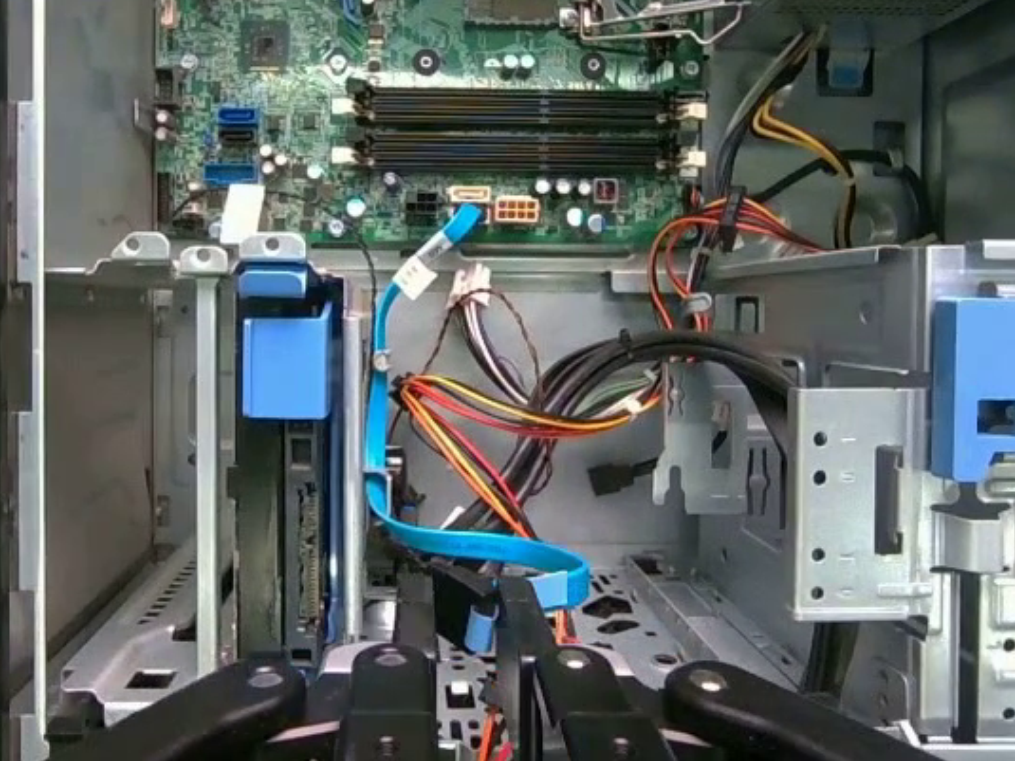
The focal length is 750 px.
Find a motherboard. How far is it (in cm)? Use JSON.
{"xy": [405, 38], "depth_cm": 33.2}
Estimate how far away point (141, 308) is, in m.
0.33
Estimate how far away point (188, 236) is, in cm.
33.2
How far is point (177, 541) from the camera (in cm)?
34.5
